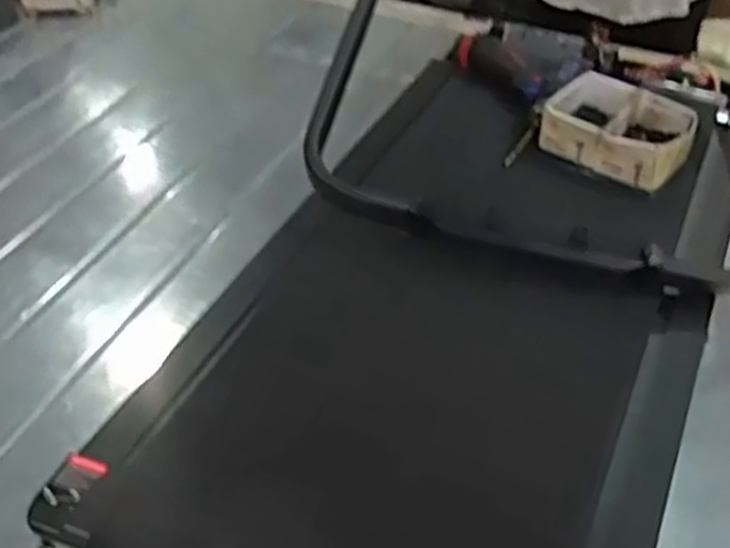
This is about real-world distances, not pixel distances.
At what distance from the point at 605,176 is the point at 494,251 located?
0.807 feet

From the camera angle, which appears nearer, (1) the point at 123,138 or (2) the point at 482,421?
(2) the point at 482,421

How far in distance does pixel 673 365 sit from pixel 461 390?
0.23m

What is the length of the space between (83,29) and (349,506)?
123.6 centimetres

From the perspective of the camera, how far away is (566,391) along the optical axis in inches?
29.85

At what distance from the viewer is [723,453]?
2.486 ft

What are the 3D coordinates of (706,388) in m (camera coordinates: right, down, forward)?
(0.385, 0.128, 0.834)

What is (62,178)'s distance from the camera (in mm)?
1228

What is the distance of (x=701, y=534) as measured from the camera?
683 millimetres

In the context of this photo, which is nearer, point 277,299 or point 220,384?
point 220,384

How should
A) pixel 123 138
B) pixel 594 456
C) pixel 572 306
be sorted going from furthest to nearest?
pixel 123 138 → pixel 572 306 → pixel 594 456

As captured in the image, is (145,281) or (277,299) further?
(145,281)

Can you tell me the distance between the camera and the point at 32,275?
3.386 ft

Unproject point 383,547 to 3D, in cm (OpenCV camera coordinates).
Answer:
(1.7, 25.5, 70.1)

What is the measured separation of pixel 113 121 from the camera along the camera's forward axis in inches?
52.39

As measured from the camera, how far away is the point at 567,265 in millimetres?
831

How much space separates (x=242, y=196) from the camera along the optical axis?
1.16m

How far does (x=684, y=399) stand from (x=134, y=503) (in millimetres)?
538

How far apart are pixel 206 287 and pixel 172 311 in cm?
5.8

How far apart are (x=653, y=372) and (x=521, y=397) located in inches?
5.70

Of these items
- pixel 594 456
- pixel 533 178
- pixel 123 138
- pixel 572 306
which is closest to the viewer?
pixel 594 456

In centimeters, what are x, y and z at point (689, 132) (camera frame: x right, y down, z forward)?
(42.0, -17.8, 100.7)

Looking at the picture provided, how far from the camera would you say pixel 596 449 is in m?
0.70
